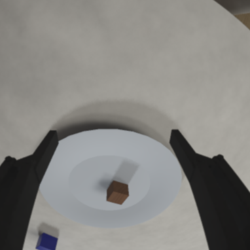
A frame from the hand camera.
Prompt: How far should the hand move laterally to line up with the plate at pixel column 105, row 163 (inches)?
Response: 0.5 in left

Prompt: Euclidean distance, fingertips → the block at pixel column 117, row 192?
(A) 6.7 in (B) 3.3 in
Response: A

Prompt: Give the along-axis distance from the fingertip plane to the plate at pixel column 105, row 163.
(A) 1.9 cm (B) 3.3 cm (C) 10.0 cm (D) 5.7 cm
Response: C

